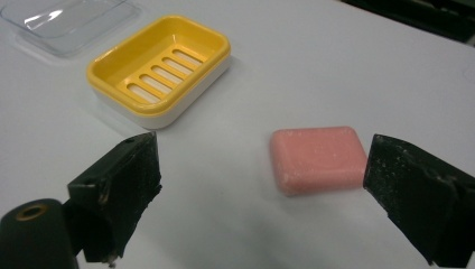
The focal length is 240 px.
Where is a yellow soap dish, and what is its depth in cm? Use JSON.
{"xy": [152, 74], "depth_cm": 25.7}
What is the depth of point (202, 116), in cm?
24.6
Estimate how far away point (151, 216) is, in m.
0.189
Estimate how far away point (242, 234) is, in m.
0.187
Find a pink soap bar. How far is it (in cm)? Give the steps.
Pixel: (318, 155)
Opposite edges: (316, 128), (322, 189)
Apparent span = √((322 - 316)² + (189 - 128)²) = 61 px
Real span ≈ 5.3 cm
Depth = focal length × real span / apparent span = 240 × 5.3 / 61 = 20.9 cm
